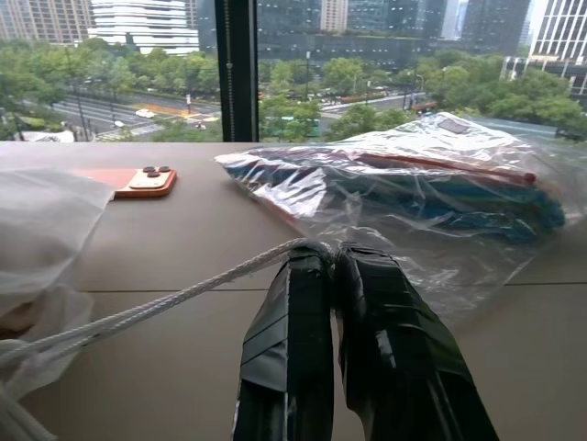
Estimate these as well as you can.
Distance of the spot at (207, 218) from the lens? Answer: I'd say 38.2 centimetres.
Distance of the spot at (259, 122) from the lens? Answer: I'd say 100.2 centimetres.
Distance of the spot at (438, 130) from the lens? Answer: I'd say 45.0 centimetres.
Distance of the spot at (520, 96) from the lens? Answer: I'd say 94.2 centimetres.
